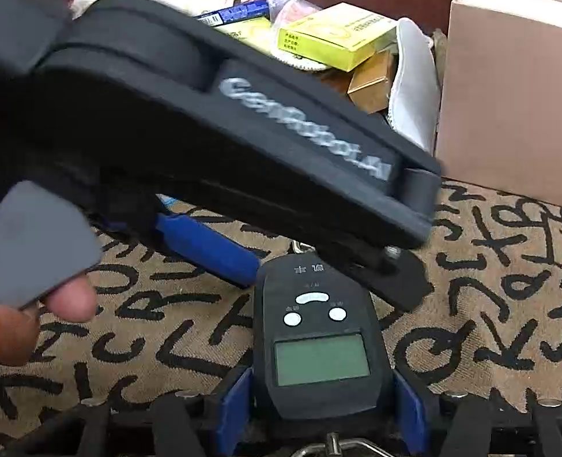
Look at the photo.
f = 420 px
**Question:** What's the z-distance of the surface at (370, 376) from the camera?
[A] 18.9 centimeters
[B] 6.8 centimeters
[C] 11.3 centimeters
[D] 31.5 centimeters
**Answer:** C

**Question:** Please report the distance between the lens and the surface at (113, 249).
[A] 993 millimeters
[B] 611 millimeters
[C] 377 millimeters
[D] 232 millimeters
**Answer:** D

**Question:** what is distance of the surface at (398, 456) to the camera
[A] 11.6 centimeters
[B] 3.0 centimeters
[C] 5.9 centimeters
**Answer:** A

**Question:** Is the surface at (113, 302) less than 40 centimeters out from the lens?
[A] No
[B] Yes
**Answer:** B

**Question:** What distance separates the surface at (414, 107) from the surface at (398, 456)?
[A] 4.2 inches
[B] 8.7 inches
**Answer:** B

